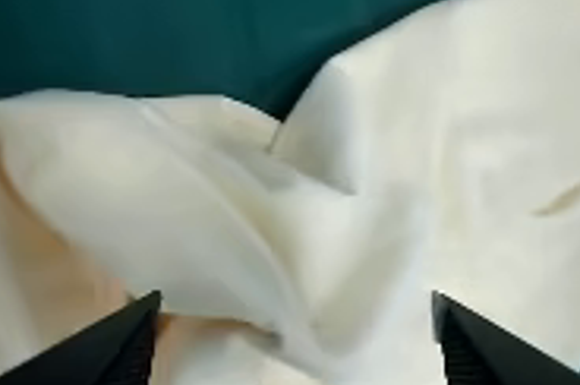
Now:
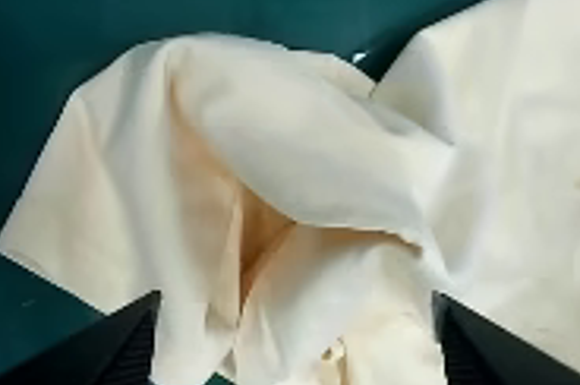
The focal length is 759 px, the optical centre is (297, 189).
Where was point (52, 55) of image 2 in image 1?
out of view
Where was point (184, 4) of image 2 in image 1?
[45, 52]
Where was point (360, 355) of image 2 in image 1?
out of view
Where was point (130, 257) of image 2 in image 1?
out of view
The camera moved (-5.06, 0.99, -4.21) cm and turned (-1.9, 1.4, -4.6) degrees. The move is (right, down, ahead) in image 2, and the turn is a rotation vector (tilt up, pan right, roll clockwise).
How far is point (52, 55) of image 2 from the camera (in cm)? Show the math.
Same point in image 1: out of view, so can't triangulate
Depth ≈ 30.2 cm
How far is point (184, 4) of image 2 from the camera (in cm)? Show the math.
Same point in image 1: (45, 52)
Lens distortion: small
Without the rotation = (45, 52) rotated by (1.9, -1.4, 4.6) degrees = (35, 4)
Disparity in x = 35 - 184 = -149 px
Pixels from centre = 35 - 297 = -262 px
Depth = (focal length · move right - pixels from centre · move ahead) / disparity = (759 · (-5.06) - (-262) · (-4.21)) / (-149) = (-3840.54 - 1103.02) / (-149) = -4943.56 / (-149) = 33.2 cm
